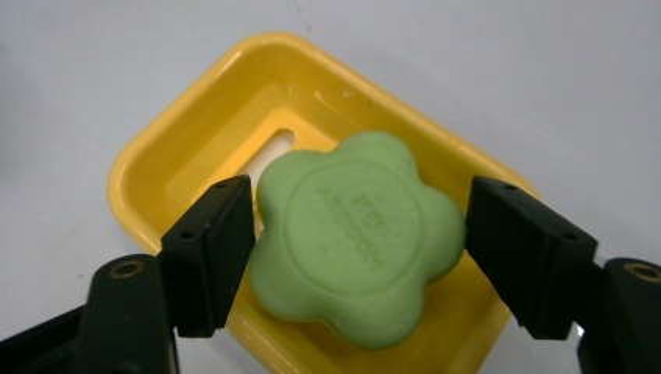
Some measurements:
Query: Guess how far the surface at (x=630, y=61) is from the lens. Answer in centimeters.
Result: roughly 16.2 centimeters
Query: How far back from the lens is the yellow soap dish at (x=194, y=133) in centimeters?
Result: roughly 13.0 centimeters
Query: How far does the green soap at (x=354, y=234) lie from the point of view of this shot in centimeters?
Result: roughly 9.3 centimeters
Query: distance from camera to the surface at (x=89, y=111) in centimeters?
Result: roughly 16.4 centimeters
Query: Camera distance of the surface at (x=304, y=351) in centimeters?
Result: roughly 9.9 centimeters
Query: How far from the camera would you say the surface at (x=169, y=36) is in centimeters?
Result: roughly 17.7 centimeters
